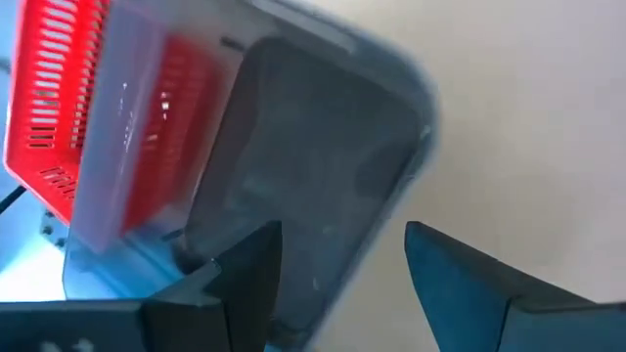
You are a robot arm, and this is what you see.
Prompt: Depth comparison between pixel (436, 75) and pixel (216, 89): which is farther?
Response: pixel (216, 89)

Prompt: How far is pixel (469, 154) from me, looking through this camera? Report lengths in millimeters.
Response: 180 mm

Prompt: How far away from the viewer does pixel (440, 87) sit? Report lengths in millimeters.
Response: 181 mm

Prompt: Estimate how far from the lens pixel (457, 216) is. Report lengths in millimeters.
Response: 186 mm

